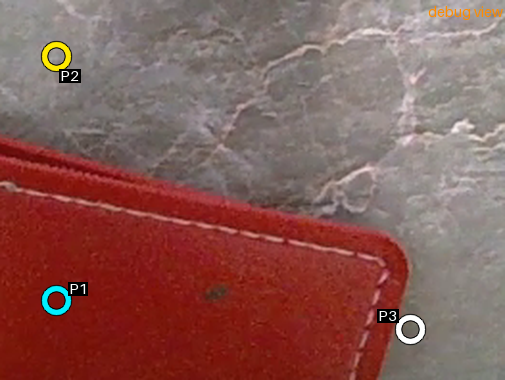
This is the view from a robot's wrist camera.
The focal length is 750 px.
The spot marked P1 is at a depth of 3.6 inches.
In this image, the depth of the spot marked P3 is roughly 4.4 inches.
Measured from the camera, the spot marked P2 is 4.0 inches away.
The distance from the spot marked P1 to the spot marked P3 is 2.0 inches.
